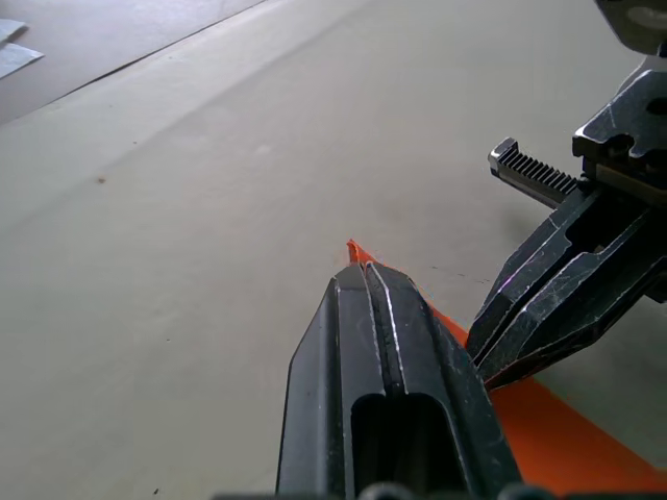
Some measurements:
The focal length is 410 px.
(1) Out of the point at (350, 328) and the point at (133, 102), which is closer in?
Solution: point at (350, 328)
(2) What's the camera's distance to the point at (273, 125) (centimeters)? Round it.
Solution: 21
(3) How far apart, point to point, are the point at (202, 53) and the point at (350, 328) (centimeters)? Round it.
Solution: 24
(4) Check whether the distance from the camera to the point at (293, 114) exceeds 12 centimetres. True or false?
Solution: true
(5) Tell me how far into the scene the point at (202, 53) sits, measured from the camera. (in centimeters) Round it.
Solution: 25
